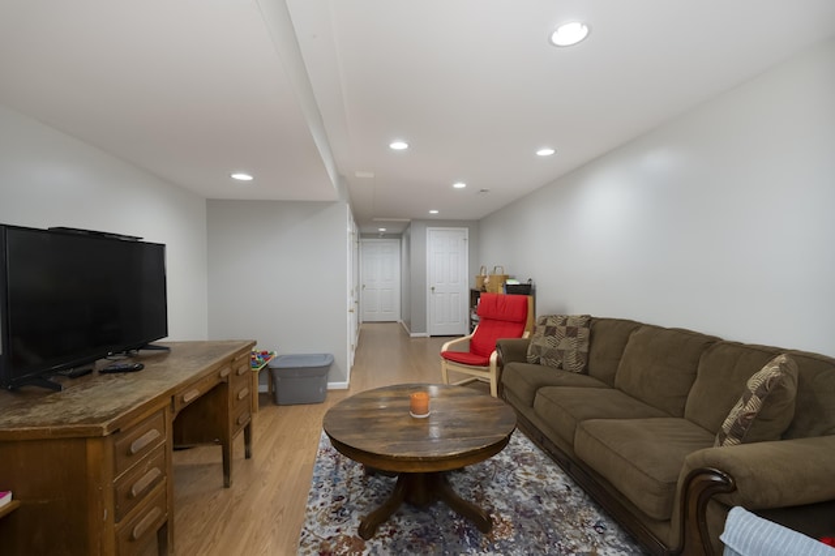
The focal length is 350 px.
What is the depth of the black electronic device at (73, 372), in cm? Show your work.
Opposite edges: (55, 375), (94, 367)
Actual span ≈ 17.6 cm
Span in the image = √((94 − 55)² + (375 − 367)²) = 40 px
Distance = focal length × actual span ÷ span in the image = 350 × 17.6 ÷ 40 = 154.0 cm
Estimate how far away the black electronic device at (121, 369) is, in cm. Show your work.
Opposite edges: (98, 369), (144, 366)
Actual span ≈ 21.2 cm
Span in the image = √((144 − 98)² + (369 − 366)²) = 46 px
Distance = focal length × actual span ÷ span in the image = 350 × 21.2 ÷ 46 = 161.3 cm
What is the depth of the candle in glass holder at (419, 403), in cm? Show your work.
Opposite edges: (419, 391), (419, 418)
Actual span ≈ 14.7 cm
Span in the image = 418 − 391 = 27 px
Distance = focal length × actual span ÷ span in the image = 350 × 14.7 ÷ 27 = 190.6 cm
